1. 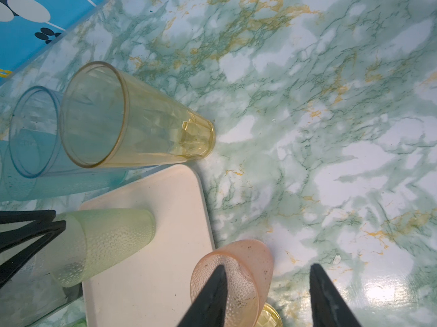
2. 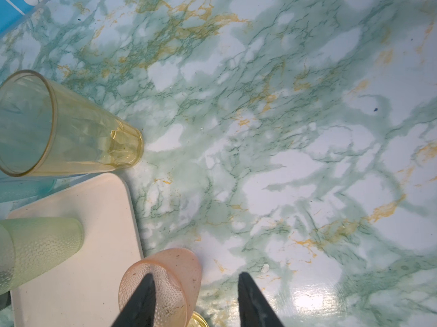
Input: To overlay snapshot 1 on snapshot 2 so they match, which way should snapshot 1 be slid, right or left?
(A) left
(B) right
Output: (A)
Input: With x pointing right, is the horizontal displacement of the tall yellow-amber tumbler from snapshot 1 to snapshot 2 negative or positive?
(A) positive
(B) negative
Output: (B)
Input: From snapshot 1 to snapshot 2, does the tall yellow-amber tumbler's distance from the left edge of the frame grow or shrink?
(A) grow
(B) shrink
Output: (B)
